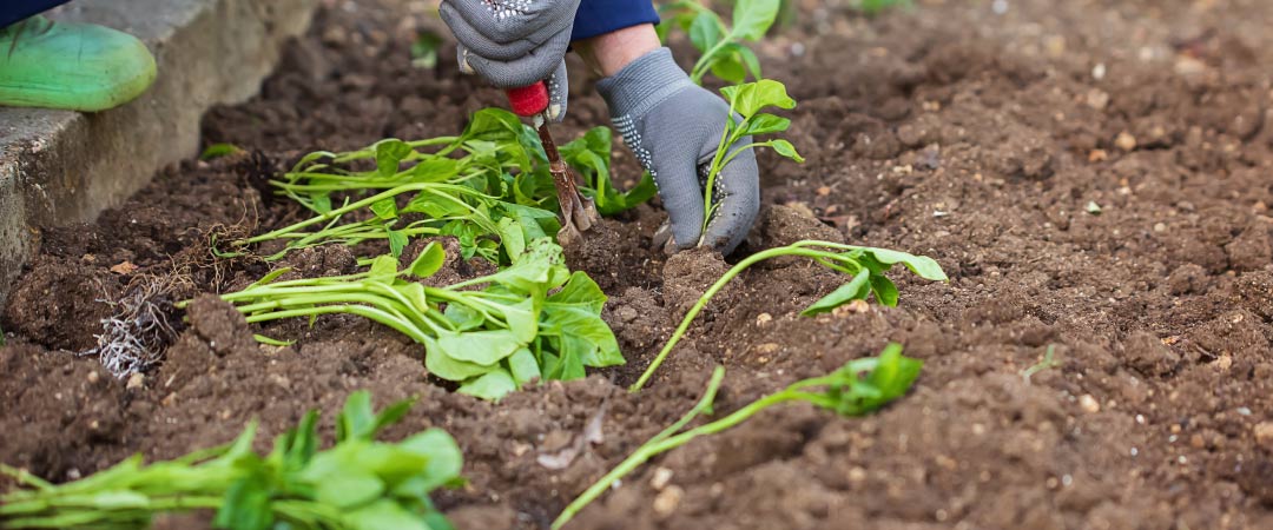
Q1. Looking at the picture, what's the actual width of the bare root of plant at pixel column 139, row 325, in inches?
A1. 2.3in.

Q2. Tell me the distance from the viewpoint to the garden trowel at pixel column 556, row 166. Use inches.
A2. 50.8in.

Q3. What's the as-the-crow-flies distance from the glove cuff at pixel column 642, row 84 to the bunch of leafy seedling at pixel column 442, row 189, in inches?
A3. 7.4in.

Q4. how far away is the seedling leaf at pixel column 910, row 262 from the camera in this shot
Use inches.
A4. 45.3in.

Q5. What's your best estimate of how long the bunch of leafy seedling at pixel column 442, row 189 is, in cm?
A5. 34.2cm.

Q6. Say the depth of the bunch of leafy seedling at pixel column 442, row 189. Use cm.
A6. 131.3cm.

